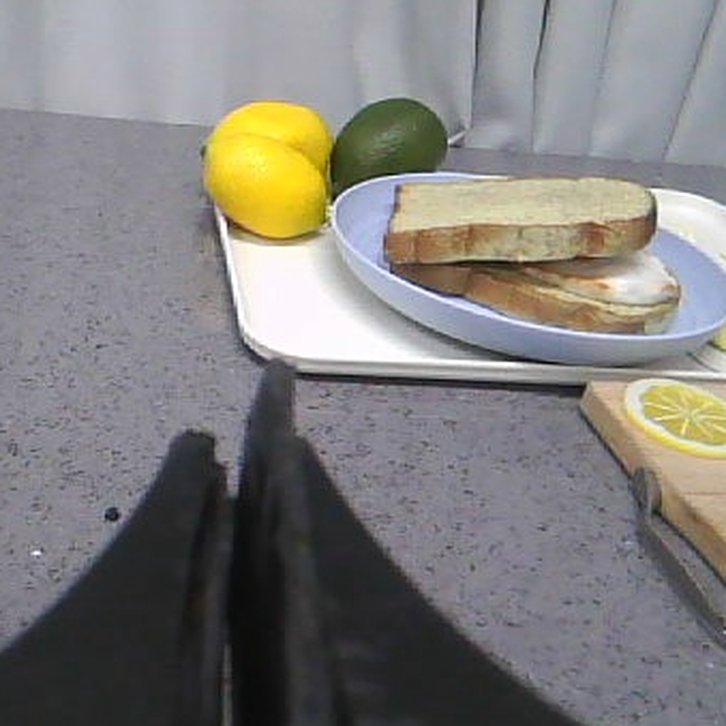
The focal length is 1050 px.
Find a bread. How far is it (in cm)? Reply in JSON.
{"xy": [519, 217], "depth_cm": 55.6}
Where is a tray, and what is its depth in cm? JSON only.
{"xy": [305, 313], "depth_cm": 55.9}
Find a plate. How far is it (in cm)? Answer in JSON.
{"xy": [363, 210], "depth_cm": 63.2}
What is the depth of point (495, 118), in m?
0.848
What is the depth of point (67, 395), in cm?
46.4
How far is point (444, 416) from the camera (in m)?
0.487
